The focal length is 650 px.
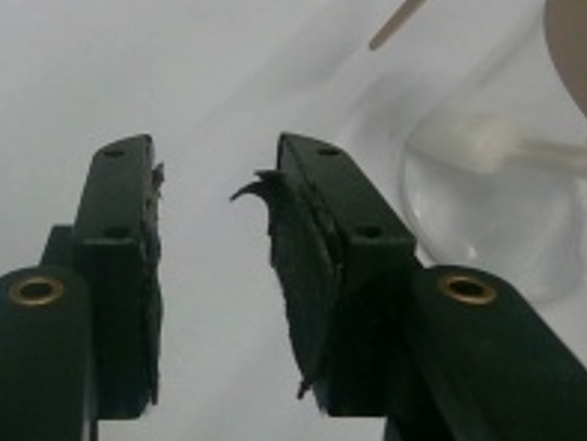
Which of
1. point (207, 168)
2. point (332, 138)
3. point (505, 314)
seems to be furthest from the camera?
point (332, 138)

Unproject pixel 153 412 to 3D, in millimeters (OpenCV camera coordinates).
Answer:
(-38, 52, 173)

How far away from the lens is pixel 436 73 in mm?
272

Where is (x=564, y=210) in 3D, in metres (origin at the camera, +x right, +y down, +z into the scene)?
(0.099, -0.004, 0.264)

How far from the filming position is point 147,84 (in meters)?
0.217

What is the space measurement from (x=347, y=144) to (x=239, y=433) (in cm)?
10.9

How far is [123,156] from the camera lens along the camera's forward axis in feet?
0.334

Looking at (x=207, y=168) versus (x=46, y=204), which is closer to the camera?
(x=46, y=204)

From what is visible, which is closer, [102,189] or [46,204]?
[102,189]

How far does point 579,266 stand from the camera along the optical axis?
0.254 metres

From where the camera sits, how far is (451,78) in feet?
0.897

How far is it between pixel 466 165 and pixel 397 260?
18.2 centimetres

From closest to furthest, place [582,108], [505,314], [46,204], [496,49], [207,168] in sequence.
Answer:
1. [505,314]
2. [582,108]
3. [46,204]
4. [207,168]
5. [496,49]

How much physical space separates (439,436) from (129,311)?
38 millimetres

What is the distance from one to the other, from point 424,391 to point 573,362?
16mm

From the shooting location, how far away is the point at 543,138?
0.278 metres

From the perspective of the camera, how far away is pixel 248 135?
0.224 m

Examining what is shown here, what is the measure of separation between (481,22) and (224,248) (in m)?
0.167

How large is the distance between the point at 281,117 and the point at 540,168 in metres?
0.106

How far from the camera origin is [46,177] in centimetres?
18.9

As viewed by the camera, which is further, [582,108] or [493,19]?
[493,19]

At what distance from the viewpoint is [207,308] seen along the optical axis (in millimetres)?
191

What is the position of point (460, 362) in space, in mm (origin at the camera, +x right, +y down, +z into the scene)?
(16, 14, 68)
